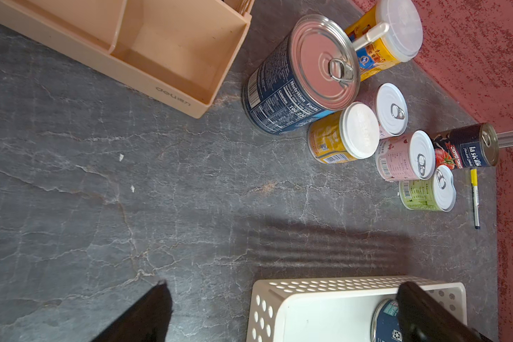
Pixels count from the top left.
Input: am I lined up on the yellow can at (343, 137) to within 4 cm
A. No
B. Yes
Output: A
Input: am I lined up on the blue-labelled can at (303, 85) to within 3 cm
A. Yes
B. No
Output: B
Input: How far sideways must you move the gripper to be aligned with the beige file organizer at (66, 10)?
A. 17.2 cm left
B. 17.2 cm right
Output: A
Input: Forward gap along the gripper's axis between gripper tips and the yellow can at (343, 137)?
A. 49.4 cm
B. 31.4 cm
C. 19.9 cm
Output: C
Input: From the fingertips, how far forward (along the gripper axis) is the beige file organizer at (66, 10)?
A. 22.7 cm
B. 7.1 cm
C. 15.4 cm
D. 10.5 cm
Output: C
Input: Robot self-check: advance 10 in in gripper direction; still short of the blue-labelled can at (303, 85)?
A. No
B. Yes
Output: A
